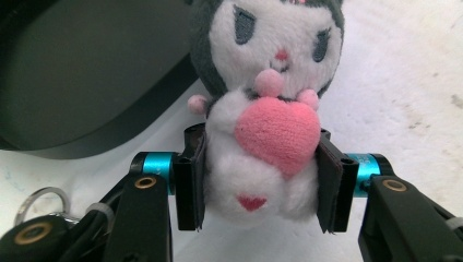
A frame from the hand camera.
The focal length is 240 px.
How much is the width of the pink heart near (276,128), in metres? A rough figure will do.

Around 0.02 metres, I'd say.

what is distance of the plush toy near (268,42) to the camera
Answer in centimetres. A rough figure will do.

The plush toy near (268,42) sits about 7 centimetres away.

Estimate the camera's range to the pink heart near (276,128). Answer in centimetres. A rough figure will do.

That's 6 centimetres.

